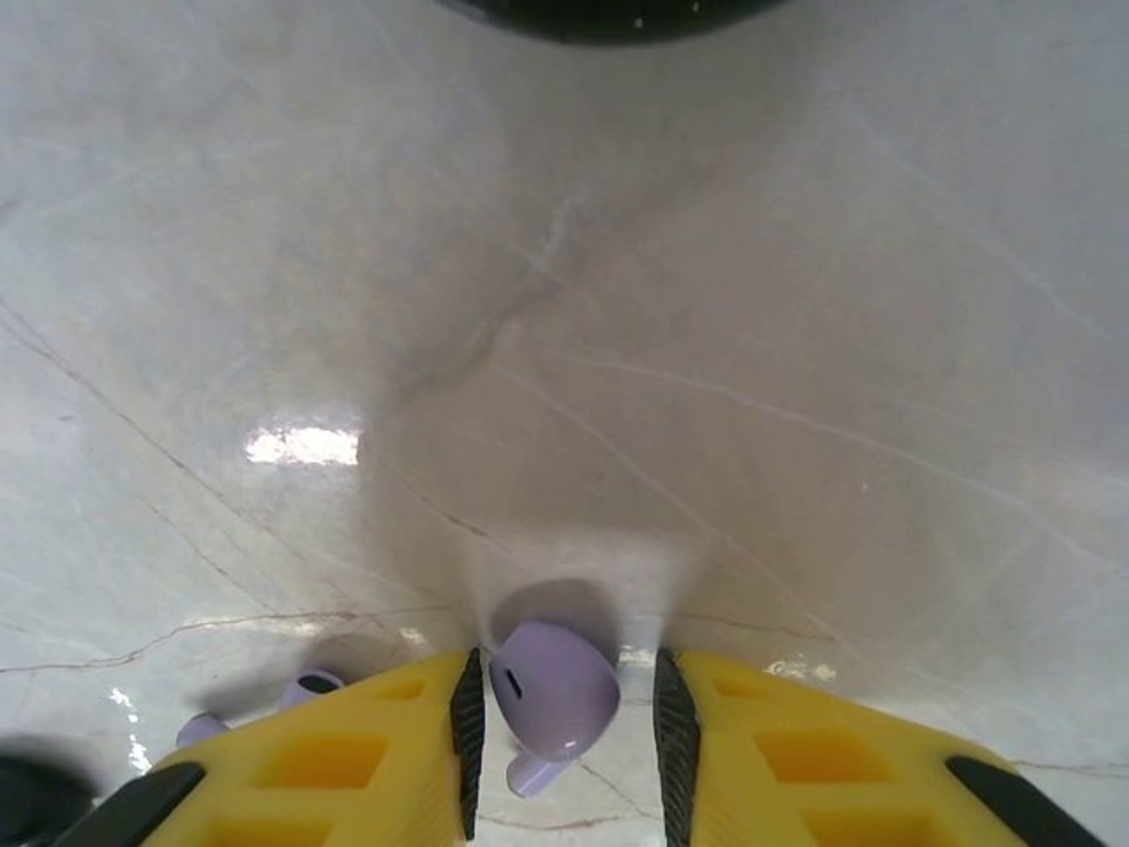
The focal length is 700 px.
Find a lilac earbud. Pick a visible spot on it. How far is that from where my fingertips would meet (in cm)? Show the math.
Where the fingertips would meet: pixel (567, 687), depth ≈ 9.3 cm
Lilac earbud: pixel (553, 692), depth ≈ 8.3 cm
Forward = object depth - fingertip depth = 8.3 - 9.3 = -1.0 cm
Right of the fingertips ≈ -0.2 cm
Down from the fingertips ≈ -0.3 cm
Total distance = √(forward² + right² + down²) = √((-1.0)² + (-0.2)² + (-0.3)²) = 1.1 cm
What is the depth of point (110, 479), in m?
0.083
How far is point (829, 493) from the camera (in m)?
0.075
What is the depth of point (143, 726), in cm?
10.8
